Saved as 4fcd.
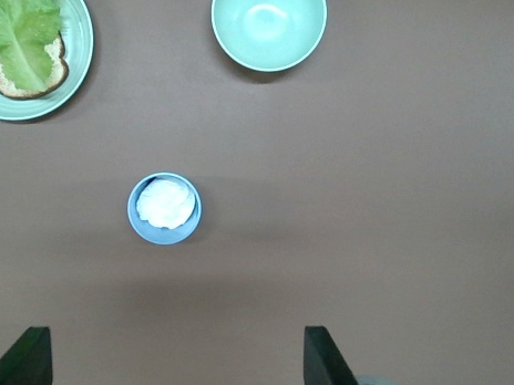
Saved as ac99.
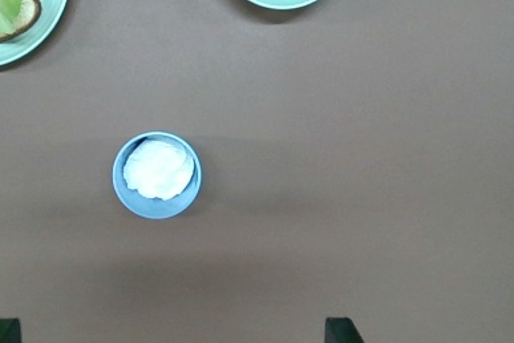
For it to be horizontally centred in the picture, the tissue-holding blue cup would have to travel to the right.
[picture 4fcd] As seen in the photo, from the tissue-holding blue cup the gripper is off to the right.
